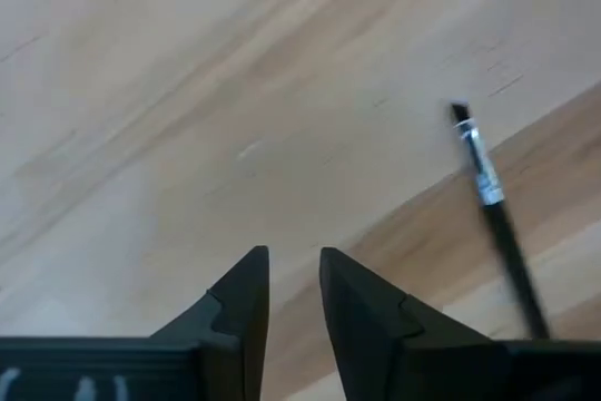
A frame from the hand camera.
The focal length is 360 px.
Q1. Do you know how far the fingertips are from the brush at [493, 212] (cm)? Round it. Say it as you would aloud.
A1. seven centimetres

